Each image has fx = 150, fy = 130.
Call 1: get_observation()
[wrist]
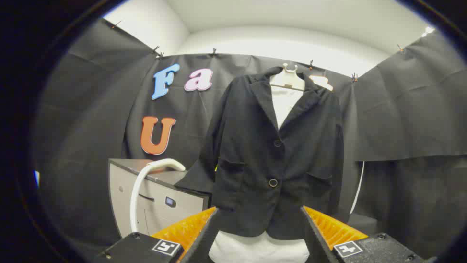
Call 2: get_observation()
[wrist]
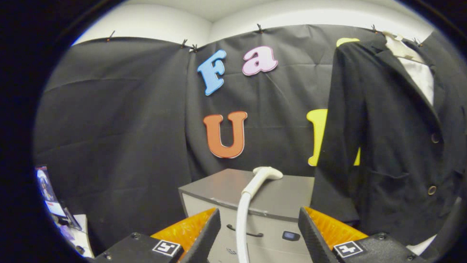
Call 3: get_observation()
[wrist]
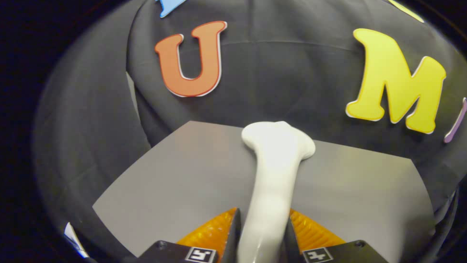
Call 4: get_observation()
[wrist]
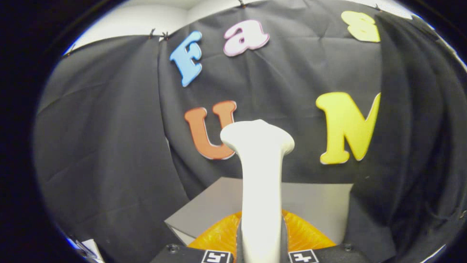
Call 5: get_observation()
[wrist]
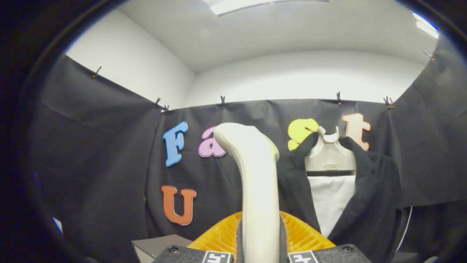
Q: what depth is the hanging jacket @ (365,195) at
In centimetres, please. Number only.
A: 19.2
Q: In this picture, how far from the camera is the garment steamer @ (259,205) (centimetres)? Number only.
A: 9.9
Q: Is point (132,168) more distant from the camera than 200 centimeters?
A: nope
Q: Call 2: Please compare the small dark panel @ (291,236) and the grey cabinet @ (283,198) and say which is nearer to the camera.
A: small dark panel
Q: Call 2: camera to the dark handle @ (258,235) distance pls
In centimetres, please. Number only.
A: 28.2
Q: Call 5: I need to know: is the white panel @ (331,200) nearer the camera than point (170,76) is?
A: yep
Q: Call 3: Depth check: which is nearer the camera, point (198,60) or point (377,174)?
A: point (377,174)
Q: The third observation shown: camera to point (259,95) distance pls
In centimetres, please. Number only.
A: 39.1
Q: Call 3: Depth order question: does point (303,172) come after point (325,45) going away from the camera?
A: nope
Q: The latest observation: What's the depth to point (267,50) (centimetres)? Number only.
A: 139.9
